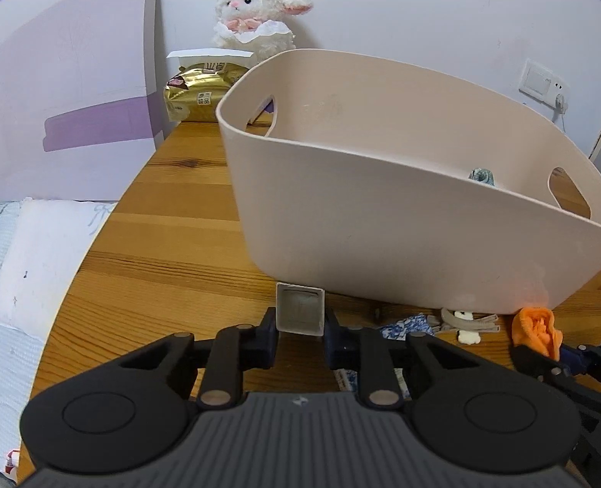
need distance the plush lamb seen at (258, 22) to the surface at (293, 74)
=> They're about 21.7 centimetres apart.
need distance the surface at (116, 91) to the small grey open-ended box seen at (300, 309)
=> They're about 57.5 centimetres apart.
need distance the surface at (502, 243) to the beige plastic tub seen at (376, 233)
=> They're about 6.5 centimetres apart.
